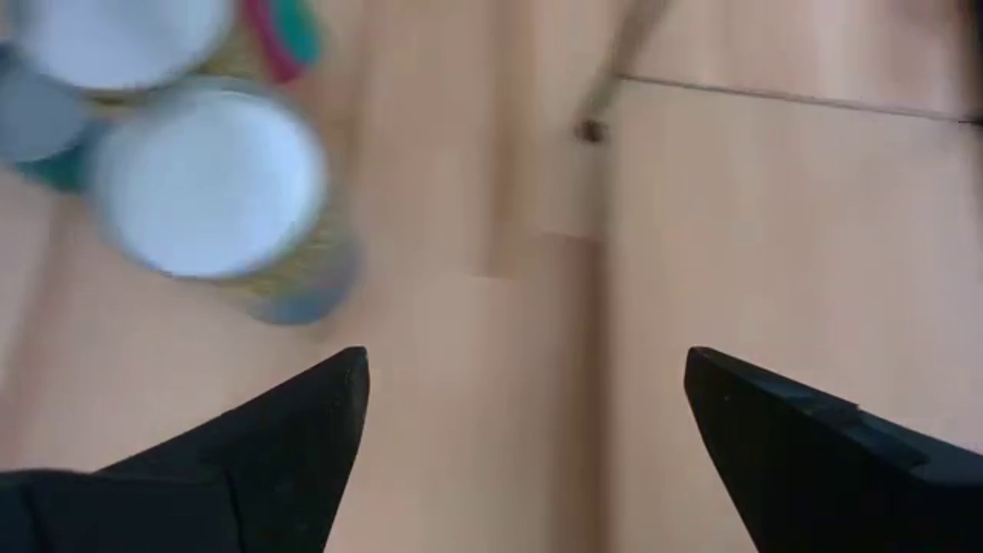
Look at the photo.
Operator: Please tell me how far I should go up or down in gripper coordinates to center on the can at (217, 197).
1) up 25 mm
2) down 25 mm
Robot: 1) up 25 mm
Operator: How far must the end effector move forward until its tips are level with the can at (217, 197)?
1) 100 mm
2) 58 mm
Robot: 2) 58 mm
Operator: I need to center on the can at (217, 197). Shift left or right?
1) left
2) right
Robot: 1) left
